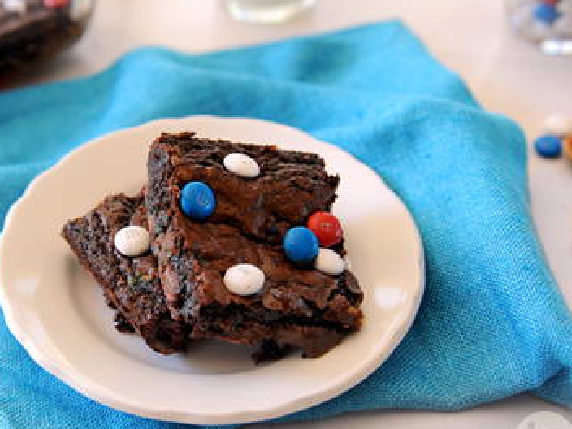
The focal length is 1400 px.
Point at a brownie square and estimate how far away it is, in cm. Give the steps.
Position in the image: (246, 241)
Endpoints: (164, 135), (322, 353)
Apparent size = sqrt((322 - 164)^2 + (353 - 135)^2) = 269 px
Actual size ≈ 9.6 cm
Distance from the camera = focal length * actual size / apparent size = 1400 * 9.6 / 269 = 50.0 cm
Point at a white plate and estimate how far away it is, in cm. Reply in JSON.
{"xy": [208, 368], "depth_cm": 49.9}
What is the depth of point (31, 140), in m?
0.629
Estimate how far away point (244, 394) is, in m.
0.480
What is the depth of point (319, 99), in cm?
62.3
